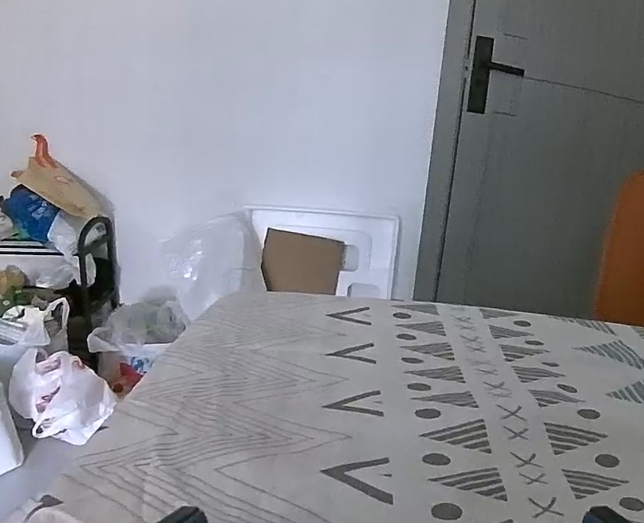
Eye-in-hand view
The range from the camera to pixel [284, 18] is 170 centimeters.
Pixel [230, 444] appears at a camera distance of 37 centimeters.
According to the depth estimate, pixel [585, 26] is 159 centimeters from the camera.
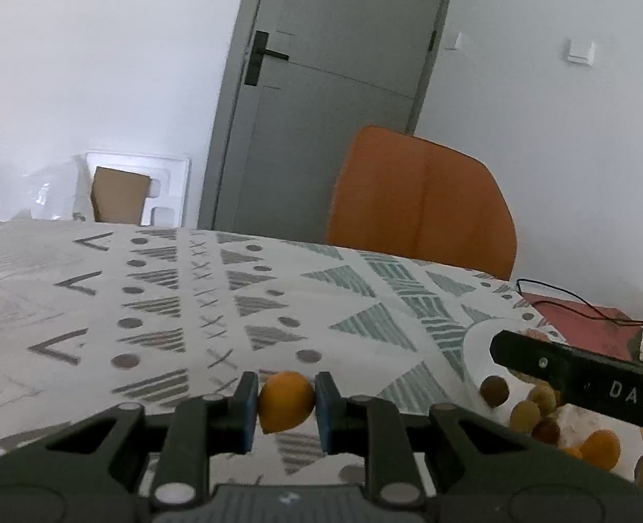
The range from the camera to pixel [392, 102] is 164 centimeters.
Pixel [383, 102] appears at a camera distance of 163 centimeters.
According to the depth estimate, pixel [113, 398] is 19 centimeters from the camera.
